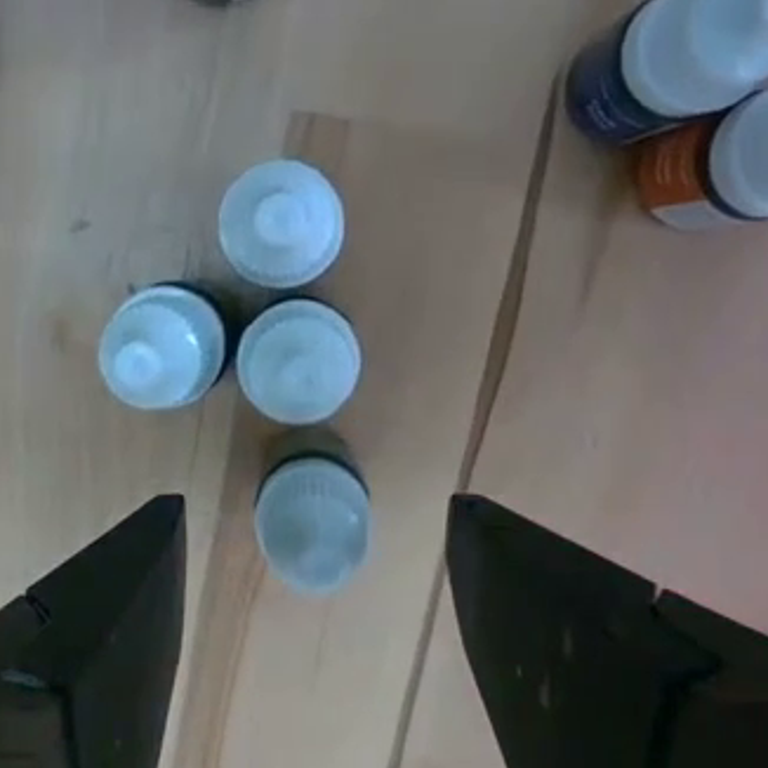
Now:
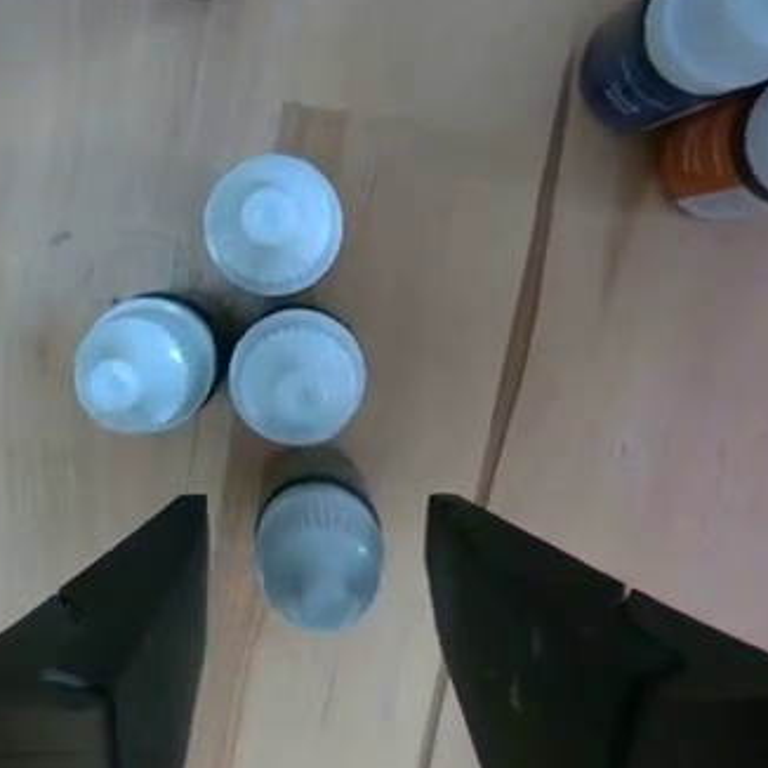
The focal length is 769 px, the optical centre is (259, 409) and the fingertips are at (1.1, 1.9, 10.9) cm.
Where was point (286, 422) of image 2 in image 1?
[288, 403]
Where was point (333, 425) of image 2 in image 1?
[329, 406]
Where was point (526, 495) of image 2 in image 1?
[505, 476]
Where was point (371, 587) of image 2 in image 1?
[360, 550]
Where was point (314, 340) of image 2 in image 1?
[316, 329]
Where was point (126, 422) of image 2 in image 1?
[145, 400]
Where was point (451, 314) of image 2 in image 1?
[440, 308]
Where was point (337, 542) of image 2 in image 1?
[331, 511]
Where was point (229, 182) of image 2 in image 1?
[242, 185]
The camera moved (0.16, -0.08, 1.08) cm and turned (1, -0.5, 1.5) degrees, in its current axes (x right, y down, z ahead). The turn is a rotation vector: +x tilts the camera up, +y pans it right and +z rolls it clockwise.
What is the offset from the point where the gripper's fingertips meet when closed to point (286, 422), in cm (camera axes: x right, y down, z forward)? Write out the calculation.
In image 1: (288, 403)
Lens distortion: small
Without the rotation = (288, 403) rotated by (-1, 0.5, -1.5) degrees = (295, 416)
Parallax in x = 295 - 286 = 9 px, too small to triangulate
Depth ≈ 9.4 cm
Right of the camera = (x - centre x) * depth / focal length = (286 - 259) * 9.4 / 769 = 0.3 cm
Down from the camera = (y - centre y) * depth / focal length = (422 - 409) * 9.4 / 769 = 0.2 cm
From the fingertips = (right, down, depth) - fingertips = (0.3, 0.2, 9.4) - (1.1, 1.9, 10.9) = (-0.8, -1.7, -1.5) cm
Would the fingertips close on that exact spot? no
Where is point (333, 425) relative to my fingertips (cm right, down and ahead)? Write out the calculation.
In image 1: (329, 406)
Lens distortion: small
Without the rotation = (329, 406) rotated by (-1, 0.5, -1.5) degrees = (336, 418)
Parallax in y = 418 - 425 = -7 px, too small to triangulate
Depth ≈ 9.6 cm
Right of the camera = (x - centre x) * depth / focal length = (333 - 259) * 9.6 / 769 = 0.9 cm
Down from the camera = (y - centre y) * depth / focal length = (425 - 409) * 9.6 / 769 = 0.2 cm
From the fingertips = (right, down, depth) - fingertips = (0.9, 0.2, 9.6) - (1.1, 1.9, 10.9) = (-0.2, -1.7, -1.3) cm
Would the fingertips close on that exact spot? no
